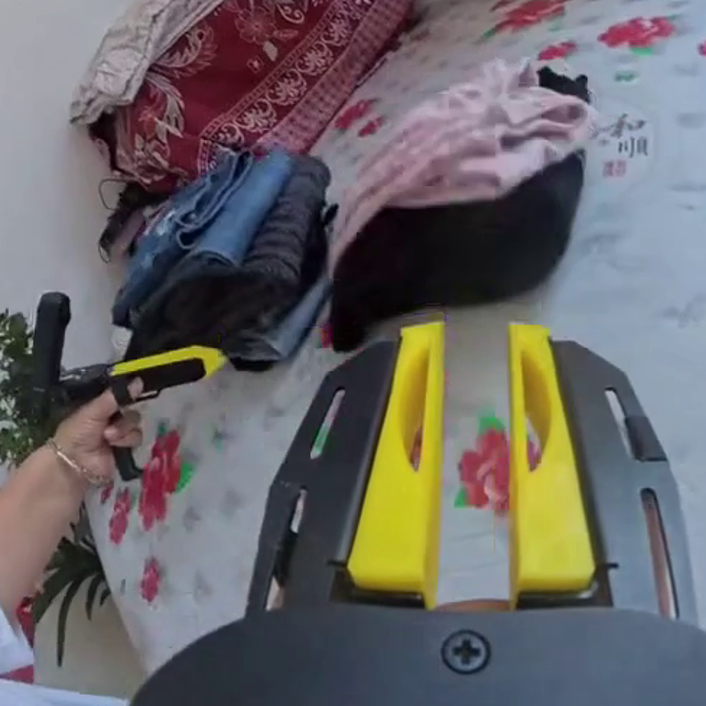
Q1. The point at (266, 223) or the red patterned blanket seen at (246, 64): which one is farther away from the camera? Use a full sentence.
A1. Between the point at (266, 223) and the red patterned blanket seen at (246, 64), the one lying at greater depth is the red patterned blanket seen at (246, 64).

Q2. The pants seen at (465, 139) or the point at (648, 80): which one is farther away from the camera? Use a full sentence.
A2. Between the pants seen at (465, 139) and the point at (648, 80), the one lying at greater depth is the point at (648, 80).

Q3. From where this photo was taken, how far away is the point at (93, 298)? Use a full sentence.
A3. From the lens, the point at (93, 298) is about 56.3 in away.

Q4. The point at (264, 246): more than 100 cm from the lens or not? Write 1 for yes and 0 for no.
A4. 0

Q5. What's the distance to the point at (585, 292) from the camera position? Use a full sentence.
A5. Seen from the camera, the point at (585, 292) lies at a depth of 15.0 in.

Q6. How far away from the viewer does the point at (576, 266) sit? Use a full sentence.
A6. The point at (576, 266) appears at a camera distance of 15.8 in.

